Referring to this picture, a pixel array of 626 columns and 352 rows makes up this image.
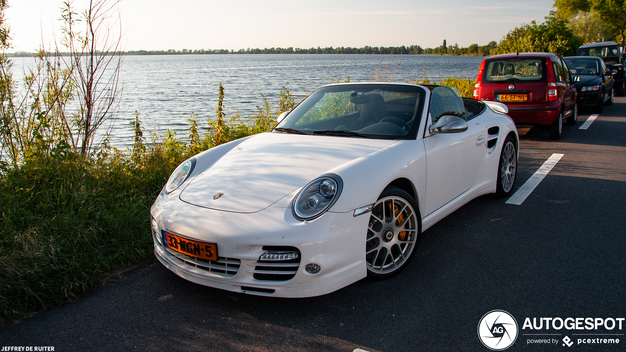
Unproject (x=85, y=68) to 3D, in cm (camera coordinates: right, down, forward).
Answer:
(-287, -136, 512)

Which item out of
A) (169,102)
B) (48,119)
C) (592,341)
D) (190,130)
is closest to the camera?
(592,341)

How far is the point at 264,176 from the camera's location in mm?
2924

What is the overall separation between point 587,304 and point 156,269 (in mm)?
3086

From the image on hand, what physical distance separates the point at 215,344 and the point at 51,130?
3.84 m

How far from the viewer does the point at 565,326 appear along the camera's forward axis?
2.40 meters

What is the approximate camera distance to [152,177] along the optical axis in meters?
4.86

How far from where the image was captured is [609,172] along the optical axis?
5.79 m

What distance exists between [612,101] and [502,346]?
52.4 ft

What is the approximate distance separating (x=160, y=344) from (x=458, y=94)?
12.0ft

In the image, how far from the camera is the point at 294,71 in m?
49.8

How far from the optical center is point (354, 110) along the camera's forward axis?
3.89m

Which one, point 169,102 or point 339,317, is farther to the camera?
point 169,102

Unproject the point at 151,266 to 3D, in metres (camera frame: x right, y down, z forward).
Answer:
(-1.32, 0.74, 3.32)

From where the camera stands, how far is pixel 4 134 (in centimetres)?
453

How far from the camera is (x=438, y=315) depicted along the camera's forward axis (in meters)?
2.53

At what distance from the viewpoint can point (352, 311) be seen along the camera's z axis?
8.56ft

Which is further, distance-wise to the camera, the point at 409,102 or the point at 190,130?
the point at 190,130

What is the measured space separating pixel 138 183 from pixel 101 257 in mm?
1589

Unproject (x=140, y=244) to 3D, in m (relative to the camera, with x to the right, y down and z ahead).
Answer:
(-1.50, 0.60, 3.53)

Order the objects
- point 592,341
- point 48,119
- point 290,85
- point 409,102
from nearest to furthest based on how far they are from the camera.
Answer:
1. point 592,341
2. point 409,102
3. point 48,119
4. point 290,85

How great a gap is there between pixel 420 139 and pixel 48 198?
3.55 metres

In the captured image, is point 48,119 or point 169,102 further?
point 169,102
